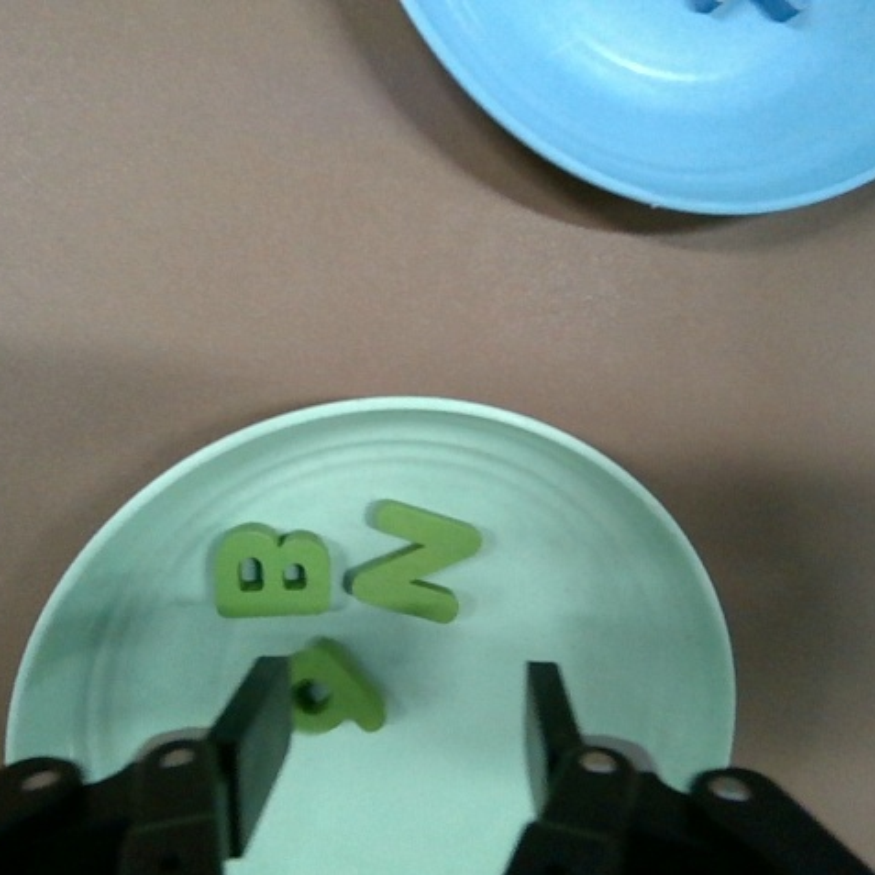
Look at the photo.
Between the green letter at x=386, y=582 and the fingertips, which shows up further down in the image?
the fingertips

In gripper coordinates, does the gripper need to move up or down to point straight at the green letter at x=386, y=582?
up

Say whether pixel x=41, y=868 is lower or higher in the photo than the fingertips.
lower

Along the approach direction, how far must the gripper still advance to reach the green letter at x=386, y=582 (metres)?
0.030 metres

